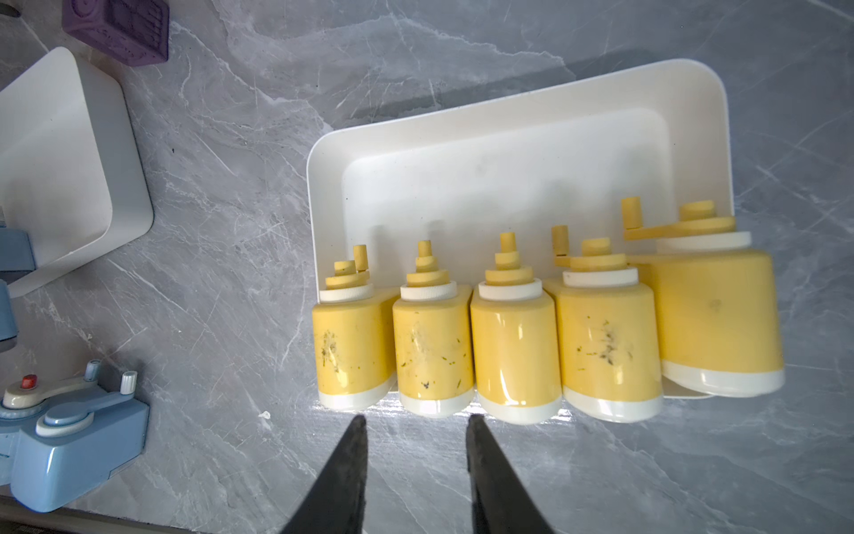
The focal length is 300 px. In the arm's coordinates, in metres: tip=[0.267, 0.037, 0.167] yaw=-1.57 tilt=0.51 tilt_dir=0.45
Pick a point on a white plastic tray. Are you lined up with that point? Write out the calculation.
White plastic tray: at (529, 162)
Where the gripper would land: (450, 358)
Error right in the image: about 0.049 m
Error up in the image: about 0.122 m
Image right, in the arm's axes = (cos(yaw), sin(yaw)) = (cos(-1.57), sin(-1.57)) = (0.001, -1.000)
Image up, in the arm's axes = (-sin(yaw), cos(yaw)) = (1.000, 0.001)
Move = error right * image right + error up * image up = 0.049 * (0.001, -1.000) + 0.122 * (1.000, 0.001) = (0.122, -0.049) m
Goal = tip + move = (0.267, 0.037) + (0.122, -0.049) = (0.389, -0.012) m
Distance to move = sqrt(0.122^2 + (-0.049)^2) = 0.131 m
Lined up (within 0.02 m)? 0.131 >= 0.02, so no
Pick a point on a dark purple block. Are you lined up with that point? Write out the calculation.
Dark purple block: at (120, 26)
Where the gripper would land: (450, 358)
Error right in the image: about -0.319 m
Error up in the image: about 0.252 m
Image right, in the arm's axes = (cos(yaw), sin(yaw)) = (cos(-1.57), sin(-1.57)) = (0.001, -1.000)
Image up, in the arm's axes = (-sin(yaw), cos(yaw)) = (1.000, 0.001)
Move = error right * image right + error up * image up = -0.319 * (0.001, -1.000) + 0.252 * (1.000, 0.001) = (0.252, 0.319) m
Goal = tip + move = (0.267, 0.037) + (0.252, 0.319) = (0.519, 0.356) m
Distance to move = sqrt(0.252^2 + 0.319^2) = 0.407 m
Lined up (within 0.02 m)? 0.407 >= 0.02, so no
